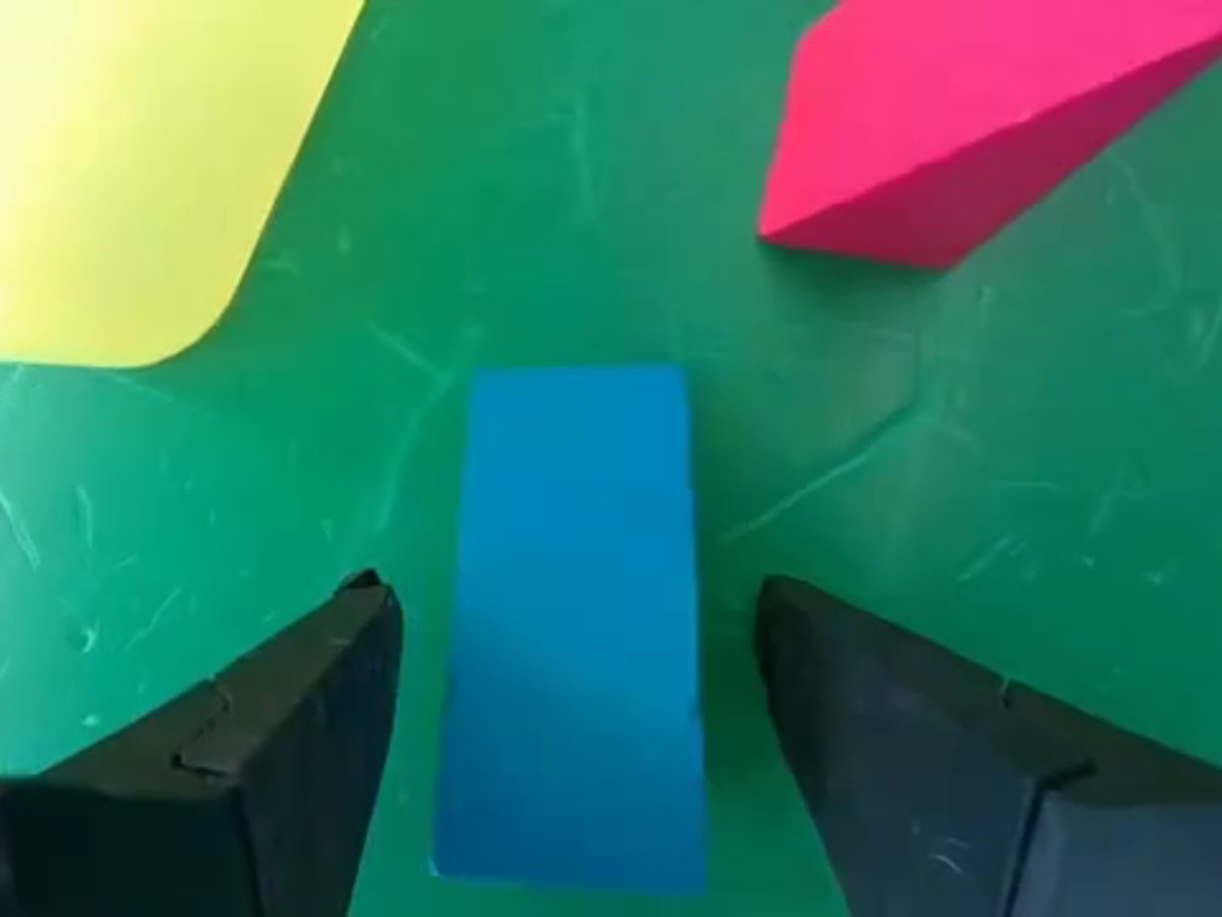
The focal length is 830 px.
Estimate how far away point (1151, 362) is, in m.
0.100
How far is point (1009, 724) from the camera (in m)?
0.066
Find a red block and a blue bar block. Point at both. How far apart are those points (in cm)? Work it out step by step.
Red block: at (961, 115), depth ≈ 7.5 cm
Blue bar block: at (571, 625), depth ≈ 9.3 cm
Gap across the image ≈ 6.1 cm
Depth gap = 9.3 − 7.5 = 1.8 cm
Total distance = √(gap across the image² + depth gap²) = √(6.1² + 1.8²) = 6.4 cm
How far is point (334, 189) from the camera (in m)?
0.122
